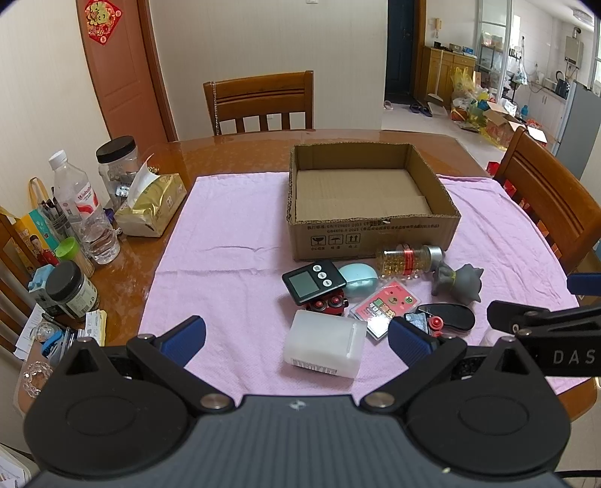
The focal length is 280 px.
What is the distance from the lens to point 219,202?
53.5 centimetres

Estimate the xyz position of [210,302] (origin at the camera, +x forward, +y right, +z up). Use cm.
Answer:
(37.9, -12.3, -7.1)

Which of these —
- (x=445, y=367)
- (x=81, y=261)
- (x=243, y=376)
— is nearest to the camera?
(x=445, y=367)

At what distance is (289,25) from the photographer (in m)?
1.56

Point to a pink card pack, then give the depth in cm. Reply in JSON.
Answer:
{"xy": [385, 306], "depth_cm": 35.0}

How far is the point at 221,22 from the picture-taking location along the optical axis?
1.50 metres

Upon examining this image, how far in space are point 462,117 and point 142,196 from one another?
373.9 cm

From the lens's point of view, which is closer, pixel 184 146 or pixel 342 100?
pixel 184 146

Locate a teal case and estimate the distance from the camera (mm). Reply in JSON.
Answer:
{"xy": [359, 278], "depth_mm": 369}

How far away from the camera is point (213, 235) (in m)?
0.47

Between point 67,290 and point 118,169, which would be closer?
point 67,290

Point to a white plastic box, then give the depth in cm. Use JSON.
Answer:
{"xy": [325, 349], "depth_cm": 28.4}

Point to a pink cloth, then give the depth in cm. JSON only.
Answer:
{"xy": [225, 240], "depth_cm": 46.0}

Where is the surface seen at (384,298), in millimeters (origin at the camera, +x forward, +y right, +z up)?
(359, 116, -62)

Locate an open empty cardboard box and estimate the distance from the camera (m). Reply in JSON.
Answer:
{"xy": [372, 235], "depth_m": 0.383}

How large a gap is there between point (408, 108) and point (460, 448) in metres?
3.89

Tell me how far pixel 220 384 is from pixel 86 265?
342 mm

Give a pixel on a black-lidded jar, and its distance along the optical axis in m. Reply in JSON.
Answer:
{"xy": [118, 165], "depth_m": 0.471}

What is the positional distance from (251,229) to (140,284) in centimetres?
21.3

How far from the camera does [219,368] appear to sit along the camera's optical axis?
0.31 m

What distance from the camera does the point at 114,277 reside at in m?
0.42

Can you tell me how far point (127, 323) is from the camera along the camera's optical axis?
356 millimetres

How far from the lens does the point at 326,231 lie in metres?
0.38
